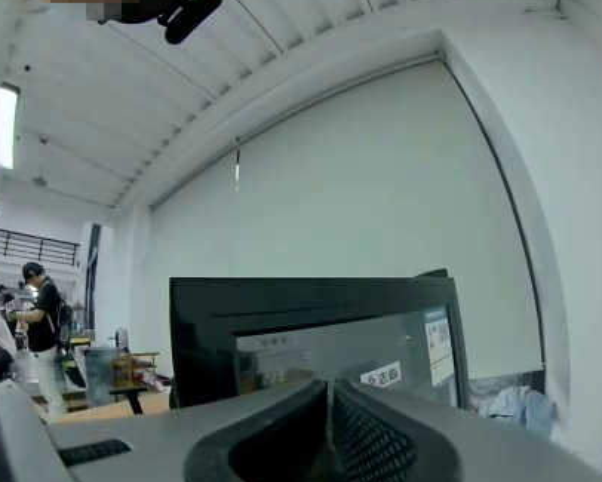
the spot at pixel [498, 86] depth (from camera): 74 cm
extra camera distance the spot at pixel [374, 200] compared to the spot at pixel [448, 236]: 25 cm
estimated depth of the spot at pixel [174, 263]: 219 cm
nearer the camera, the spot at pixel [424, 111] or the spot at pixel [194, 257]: The spot at pixel [424, 111]
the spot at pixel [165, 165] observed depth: 236 cm
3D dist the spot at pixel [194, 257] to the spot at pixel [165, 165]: 120 cm
